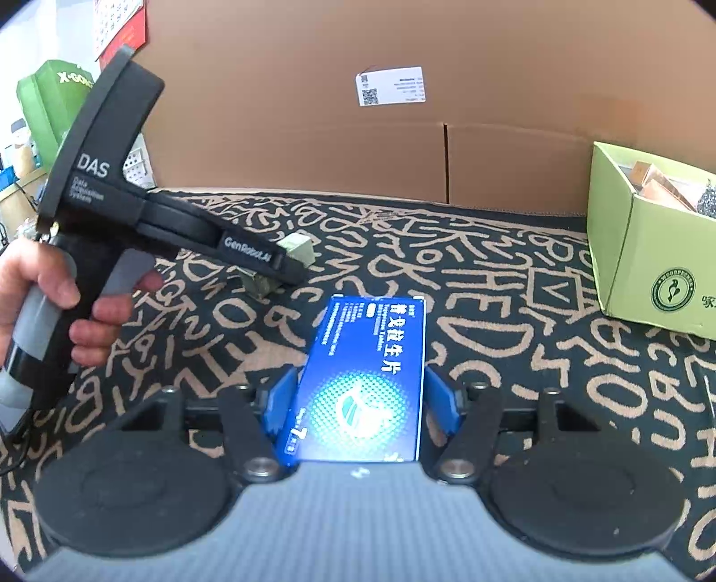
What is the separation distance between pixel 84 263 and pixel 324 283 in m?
0.169

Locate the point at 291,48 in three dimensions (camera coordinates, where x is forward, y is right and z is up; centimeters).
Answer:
(33.2, -8.5, 30.3)

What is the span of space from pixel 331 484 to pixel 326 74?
0.411m

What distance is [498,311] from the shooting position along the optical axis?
0.667 feet

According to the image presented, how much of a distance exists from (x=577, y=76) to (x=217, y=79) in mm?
482

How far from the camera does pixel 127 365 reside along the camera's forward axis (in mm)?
186

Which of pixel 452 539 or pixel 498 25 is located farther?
pixel 498 25

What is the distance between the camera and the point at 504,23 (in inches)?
8.71

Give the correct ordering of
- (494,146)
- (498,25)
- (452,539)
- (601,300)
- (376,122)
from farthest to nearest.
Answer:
1. (376,122)
2. (494,146)
3. (498,25)
4. (601,300)
5. (452,539)

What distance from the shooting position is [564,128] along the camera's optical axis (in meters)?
0.258

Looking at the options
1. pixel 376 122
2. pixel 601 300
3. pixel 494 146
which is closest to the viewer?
pixel 601 300

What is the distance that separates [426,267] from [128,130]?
21.7 centimetres

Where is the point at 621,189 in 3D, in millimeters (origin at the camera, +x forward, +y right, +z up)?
(153, 163, 63)

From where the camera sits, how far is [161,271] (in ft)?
0.974

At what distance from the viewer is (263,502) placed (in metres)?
0.046

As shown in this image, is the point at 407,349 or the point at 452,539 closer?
the point at 452,539

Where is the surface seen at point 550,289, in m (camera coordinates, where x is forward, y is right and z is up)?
(0.214, 0.139, 0.001)

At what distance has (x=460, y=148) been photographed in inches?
12.86

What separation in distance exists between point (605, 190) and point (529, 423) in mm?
219

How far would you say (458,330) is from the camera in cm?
19.3

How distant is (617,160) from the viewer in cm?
23.0

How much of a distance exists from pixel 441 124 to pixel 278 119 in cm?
22.4

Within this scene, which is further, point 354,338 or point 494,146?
point 494,146
